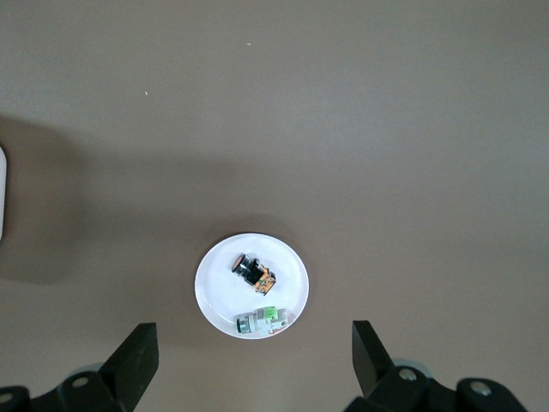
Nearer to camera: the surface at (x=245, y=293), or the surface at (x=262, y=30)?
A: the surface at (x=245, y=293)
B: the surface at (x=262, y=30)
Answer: B
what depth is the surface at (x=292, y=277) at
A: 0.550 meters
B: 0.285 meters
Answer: A
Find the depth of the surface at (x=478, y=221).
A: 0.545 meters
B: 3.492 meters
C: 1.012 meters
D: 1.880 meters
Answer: A
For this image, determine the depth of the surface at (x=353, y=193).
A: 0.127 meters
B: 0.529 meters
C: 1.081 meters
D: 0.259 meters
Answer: B
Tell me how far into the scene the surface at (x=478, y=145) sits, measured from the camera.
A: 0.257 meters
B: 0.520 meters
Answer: B
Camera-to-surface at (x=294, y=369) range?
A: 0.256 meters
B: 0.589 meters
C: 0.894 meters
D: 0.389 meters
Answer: B
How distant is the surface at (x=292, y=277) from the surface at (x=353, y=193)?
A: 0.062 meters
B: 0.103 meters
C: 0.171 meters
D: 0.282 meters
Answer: C
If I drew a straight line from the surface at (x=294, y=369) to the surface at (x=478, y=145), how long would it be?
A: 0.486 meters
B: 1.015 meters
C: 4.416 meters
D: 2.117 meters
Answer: A
